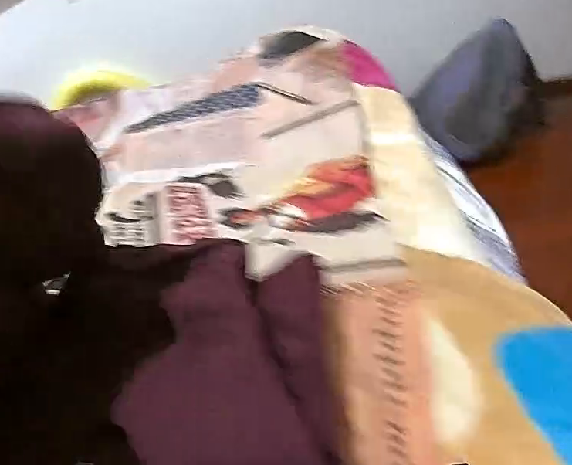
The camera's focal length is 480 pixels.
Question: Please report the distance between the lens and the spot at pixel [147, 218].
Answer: Roughly 1.6 feet.

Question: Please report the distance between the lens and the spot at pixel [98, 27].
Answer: Roughly 4.1 feet.

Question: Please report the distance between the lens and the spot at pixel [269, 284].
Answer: Roughly 0.8 feet.

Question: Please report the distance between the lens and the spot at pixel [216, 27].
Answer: Roughly 4.3 feet.

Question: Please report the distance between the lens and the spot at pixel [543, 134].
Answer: Roughly 4.6 feet.

